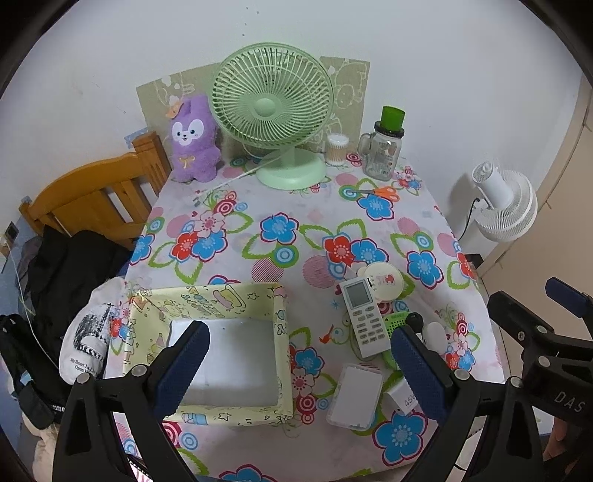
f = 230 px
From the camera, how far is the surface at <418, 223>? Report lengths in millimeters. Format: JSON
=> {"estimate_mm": 443}
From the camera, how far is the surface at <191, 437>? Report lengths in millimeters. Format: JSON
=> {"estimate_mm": 217}
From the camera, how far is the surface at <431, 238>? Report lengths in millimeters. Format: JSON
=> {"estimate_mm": 418}
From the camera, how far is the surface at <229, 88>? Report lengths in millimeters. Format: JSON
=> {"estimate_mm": 272}
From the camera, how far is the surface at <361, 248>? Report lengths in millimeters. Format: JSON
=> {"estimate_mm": 401}
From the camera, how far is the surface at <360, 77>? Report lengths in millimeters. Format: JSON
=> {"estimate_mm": 416}
